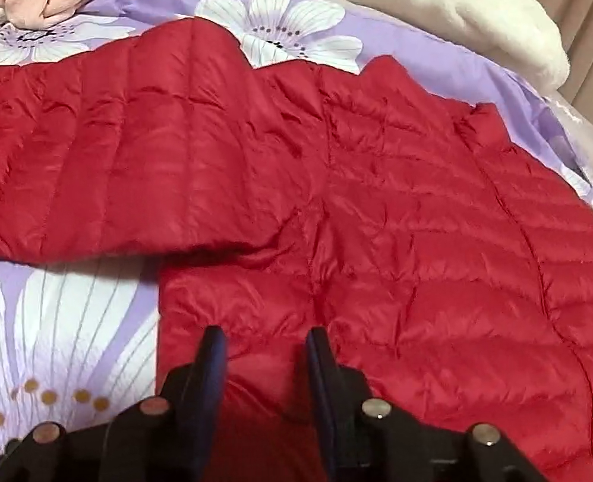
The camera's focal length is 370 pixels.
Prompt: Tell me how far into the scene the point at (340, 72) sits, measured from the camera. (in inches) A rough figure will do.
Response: 10in

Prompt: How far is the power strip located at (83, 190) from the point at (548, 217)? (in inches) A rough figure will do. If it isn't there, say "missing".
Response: missing

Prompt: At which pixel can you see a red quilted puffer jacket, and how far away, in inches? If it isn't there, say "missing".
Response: (390, 227), 8in

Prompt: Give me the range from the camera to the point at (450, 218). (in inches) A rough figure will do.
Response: 8in

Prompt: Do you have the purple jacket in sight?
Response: No

